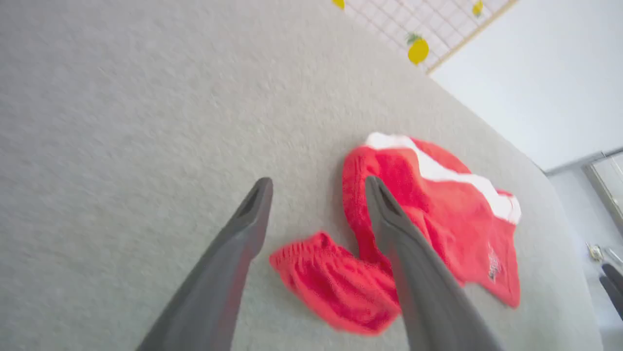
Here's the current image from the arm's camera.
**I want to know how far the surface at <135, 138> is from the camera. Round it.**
Somewhere near 17 centimeters.

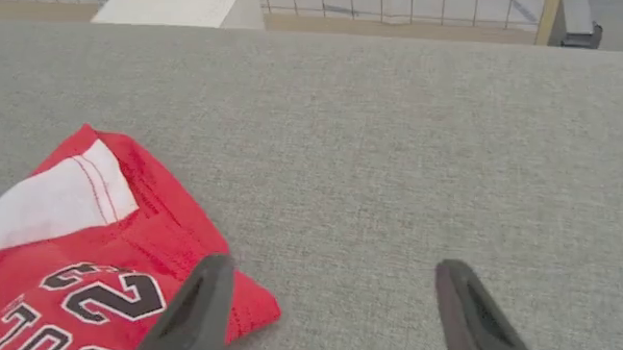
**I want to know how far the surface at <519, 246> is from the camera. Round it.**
Somewhere near 22 centimeters.

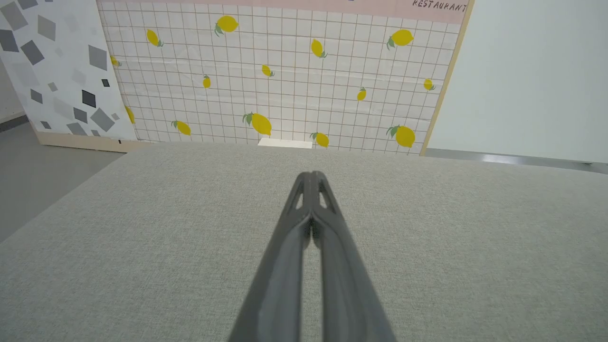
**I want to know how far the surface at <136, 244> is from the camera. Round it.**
Somewhere near 24 centimeters.

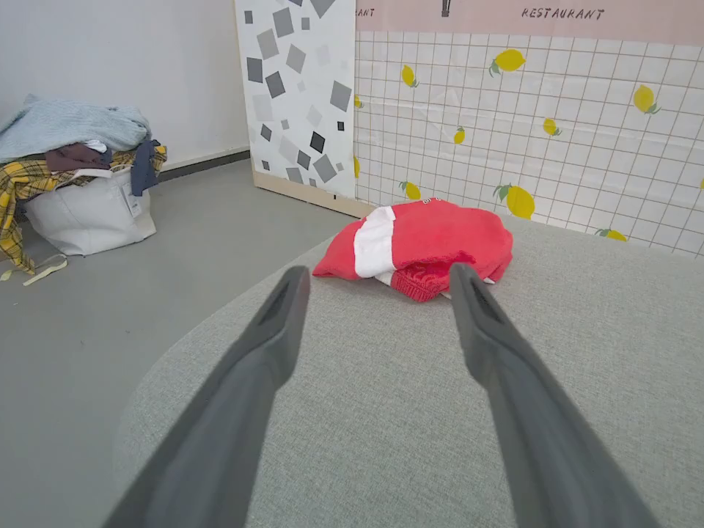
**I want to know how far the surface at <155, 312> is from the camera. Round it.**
Somewhere near 96 centimeters.

